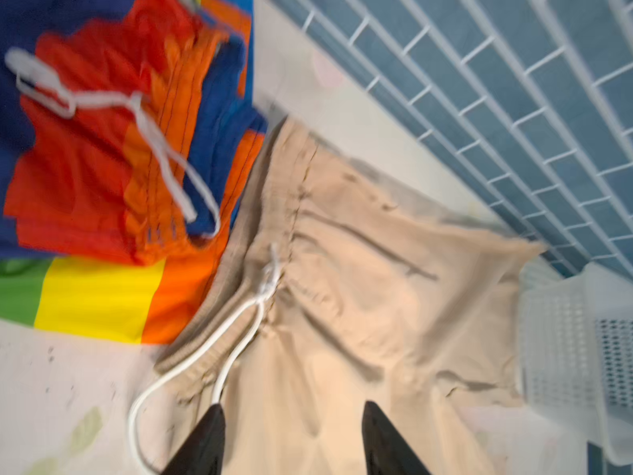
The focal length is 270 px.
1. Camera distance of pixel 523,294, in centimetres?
54 centimetres
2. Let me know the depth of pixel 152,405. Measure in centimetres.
20 centimetres
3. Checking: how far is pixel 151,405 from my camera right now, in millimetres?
201 millimetres
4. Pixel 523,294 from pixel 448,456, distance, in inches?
13 inches
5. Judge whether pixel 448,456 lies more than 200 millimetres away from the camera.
yep
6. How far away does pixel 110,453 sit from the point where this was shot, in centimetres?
18 centimetres
